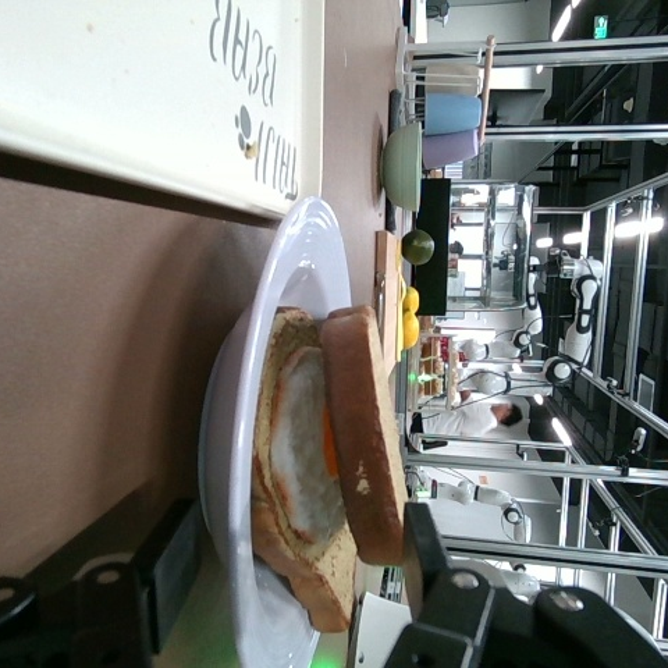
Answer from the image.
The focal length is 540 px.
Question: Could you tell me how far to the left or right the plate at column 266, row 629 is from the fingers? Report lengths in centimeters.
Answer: 1.5 left

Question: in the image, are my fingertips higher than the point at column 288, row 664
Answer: yes

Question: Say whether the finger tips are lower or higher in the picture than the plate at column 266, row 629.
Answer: higher

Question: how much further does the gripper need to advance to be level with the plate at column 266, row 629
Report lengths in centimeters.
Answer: 3.1

